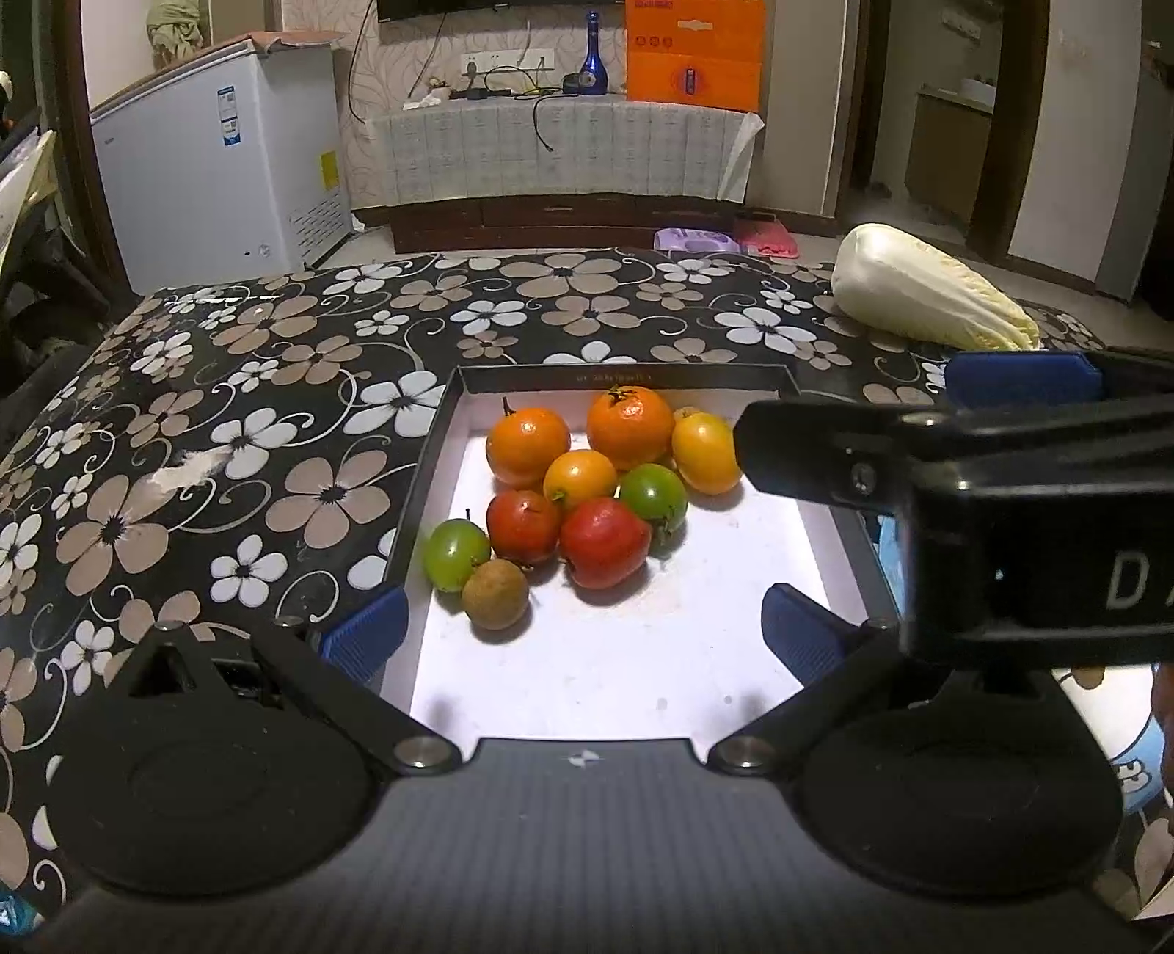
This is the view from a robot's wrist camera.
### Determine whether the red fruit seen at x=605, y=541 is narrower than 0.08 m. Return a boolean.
True

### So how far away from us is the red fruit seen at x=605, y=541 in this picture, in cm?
20.4 cm.

